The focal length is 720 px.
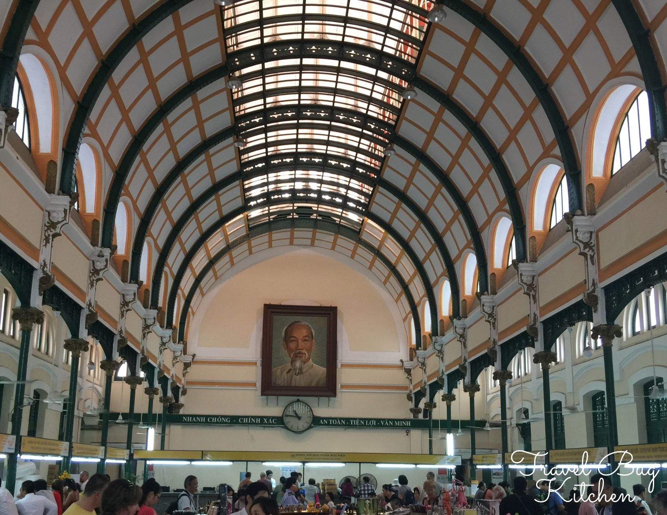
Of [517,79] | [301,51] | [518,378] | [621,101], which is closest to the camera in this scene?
[621,101]

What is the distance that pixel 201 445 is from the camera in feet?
153

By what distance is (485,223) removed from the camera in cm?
3062

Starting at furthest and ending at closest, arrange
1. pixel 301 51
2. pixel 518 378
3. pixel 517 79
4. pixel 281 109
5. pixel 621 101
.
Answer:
pixel 518 378 → pixel 281 109 → pixel 301 51 → pixel 517 79 → pixel 621 101

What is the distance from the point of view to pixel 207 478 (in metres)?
41.2

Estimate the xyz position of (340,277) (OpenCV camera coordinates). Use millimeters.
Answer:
(505, 1414, 51125)

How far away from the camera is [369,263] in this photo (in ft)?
167

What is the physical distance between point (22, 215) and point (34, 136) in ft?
9.77

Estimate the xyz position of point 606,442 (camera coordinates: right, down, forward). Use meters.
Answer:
(11.78, 7.96, 30.86)

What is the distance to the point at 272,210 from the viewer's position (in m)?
46.7

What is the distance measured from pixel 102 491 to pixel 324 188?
3883 centimetres

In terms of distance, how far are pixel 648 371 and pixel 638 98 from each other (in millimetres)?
11816

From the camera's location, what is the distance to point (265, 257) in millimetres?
51250

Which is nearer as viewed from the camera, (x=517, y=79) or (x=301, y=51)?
(x=517, y=79)

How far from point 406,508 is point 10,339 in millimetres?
21710

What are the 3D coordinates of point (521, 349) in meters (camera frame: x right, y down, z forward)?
(7.11, 3.48, 27.12)

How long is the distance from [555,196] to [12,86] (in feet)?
57.4

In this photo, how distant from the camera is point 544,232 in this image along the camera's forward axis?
2541 cm

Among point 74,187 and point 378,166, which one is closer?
point 74,187

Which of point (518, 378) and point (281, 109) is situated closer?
point (281, 109)

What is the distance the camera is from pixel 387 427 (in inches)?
1797

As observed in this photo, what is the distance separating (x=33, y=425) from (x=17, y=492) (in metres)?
14.5

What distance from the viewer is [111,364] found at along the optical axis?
88.8 ft
